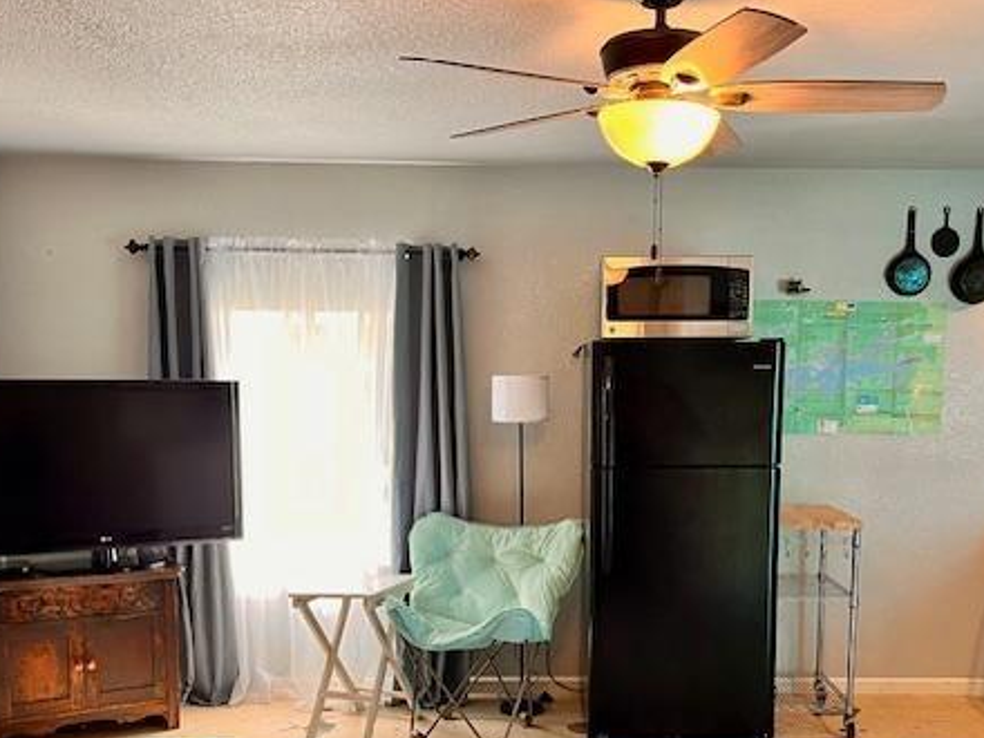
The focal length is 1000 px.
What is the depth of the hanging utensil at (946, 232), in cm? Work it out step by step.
Edge pixels: (951, 208), (933, 252)
Real size: about 22.5 cm
Size in the image = sqrt((951 - 933)^2 + (252 - 208)^2) = 48 px
Depth = focal length * real size / size in the image = 1000 * 22.5 / 48 = 468.8 cm
